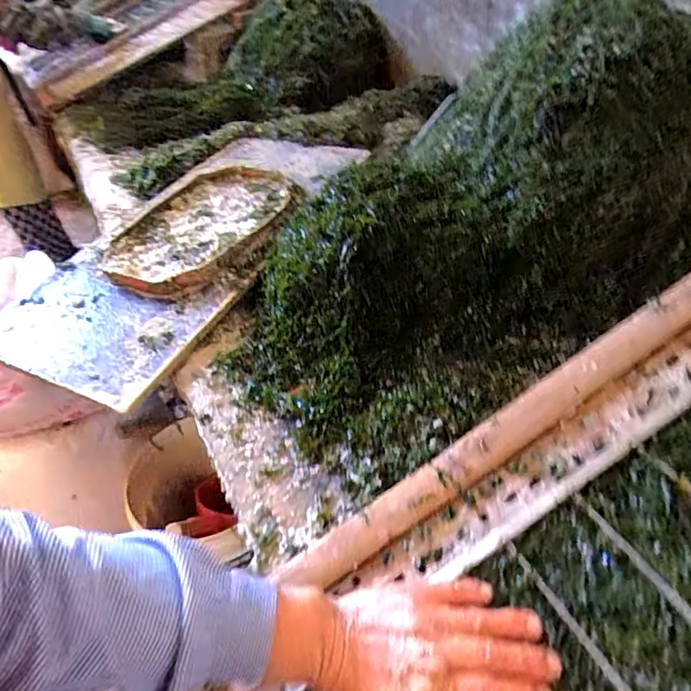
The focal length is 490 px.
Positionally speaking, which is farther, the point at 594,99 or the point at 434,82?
the point at 434,82

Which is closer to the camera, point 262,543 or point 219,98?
point 262,543

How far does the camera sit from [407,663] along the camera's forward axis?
0.311 m

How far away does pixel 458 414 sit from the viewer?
1.822 ft

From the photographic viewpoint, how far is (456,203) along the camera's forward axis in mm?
720

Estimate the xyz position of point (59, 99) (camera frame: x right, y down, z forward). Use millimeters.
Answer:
(-929, -798, 1599)

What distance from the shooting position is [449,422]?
21.40 inches

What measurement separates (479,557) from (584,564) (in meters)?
0.073

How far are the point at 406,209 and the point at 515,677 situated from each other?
0.562 m

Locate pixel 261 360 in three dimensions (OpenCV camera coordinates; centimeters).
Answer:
(-11.4, 2.0, 67.2)

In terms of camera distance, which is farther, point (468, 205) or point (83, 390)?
point (468, 205)

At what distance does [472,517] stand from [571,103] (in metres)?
0.590

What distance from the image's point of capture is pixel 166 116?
1.430 metres

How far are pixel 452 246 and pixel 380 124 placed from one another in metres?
0.720

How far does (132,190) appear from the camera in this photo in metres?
1.077

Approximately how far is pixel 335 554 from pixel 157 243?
0.635 m

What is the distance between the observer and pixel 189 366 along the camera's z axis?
655mm

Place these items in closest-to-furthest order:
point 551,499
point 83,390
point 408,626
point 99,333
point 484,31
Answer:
1. point 408,626
2. point 551,499
3. point 83,390
4. point 99,333
5. point 484,31

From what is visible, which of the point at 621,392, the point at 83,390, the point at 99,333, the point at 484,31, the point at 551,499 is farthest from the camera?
the point at 484,31

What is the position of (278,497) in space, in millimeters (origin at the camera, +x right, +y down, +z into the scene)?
(-69, 157, 510)

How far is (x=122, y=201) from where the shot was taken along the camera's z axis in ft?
3.416

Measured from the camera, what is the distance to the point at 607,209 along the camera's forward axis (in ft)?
2.204

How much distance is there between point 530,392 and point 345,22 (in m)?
1.517
